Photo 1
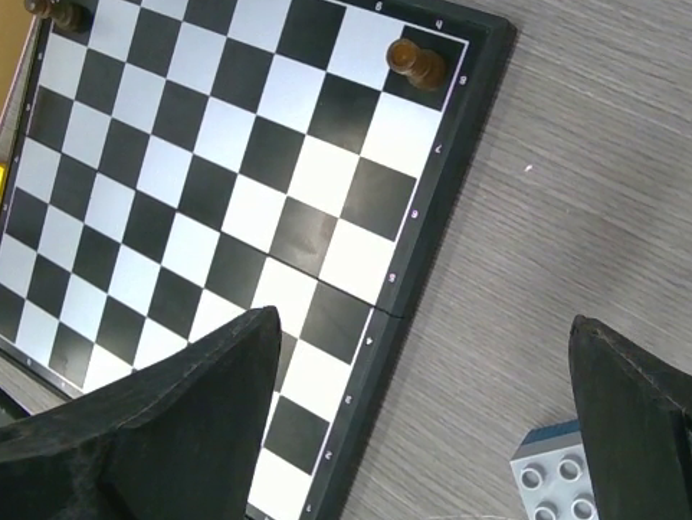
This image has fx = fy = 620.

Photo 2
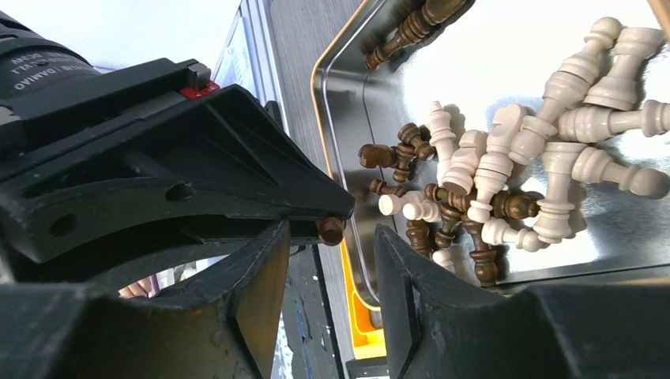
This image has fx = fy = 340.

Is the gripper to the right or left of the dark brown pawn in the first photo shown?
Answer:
right
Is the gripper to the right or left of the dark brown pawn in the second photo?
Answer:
left
